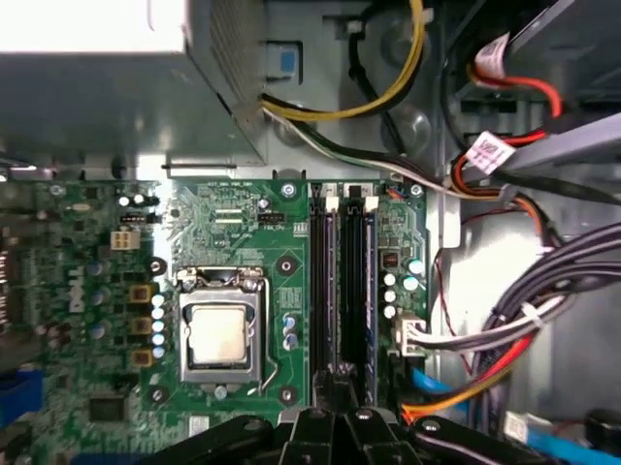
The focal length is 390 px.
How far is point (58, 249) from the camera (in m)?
0.220
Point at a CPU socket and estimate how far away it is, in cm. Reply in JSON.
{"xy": [223, 299], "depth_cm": 21.6}
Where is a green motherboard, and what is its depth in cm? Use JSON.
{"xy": [165, 291], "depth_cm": 22.0}
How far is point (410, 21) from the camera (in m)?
0.229
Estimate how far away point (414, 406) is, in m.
0.189
